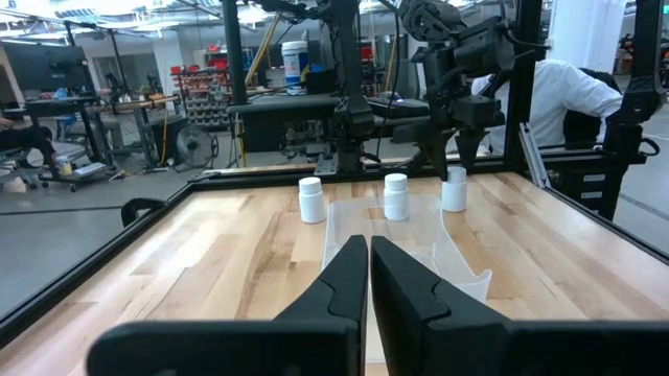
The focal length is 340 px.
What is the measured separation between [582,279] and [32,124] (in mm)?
4138

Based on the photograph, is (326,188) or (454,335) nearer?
(454,335)

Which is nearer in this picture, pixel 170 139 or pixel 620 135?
pixel 620 135

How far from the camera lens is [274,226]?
0.572 m

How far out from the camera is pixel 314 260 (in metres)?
0.470

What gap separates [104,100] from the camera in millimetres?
3410

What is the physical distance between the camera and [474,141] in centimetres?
54.5

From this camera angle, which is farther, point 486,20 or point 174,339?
point 486,20

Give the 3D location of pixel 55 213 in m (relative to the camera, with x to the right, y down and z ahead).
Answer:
(-2.322, 0.182, 2.759)

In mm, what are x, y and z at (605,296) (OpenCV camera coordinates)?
(292, 114, 364)

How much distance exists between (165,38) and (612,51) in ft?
15.496

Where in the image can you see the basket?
[351, 225]

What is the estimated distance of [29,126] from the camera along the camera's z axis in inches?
120.21

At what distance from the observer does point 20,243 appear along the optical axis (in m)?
2.326

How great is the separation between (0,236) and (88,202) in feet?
2.022

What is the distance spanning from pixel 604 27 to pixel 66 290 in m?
4.196

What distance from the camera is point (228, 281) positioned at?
0.435 m

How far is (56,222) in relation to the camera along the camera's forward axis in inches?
101.98
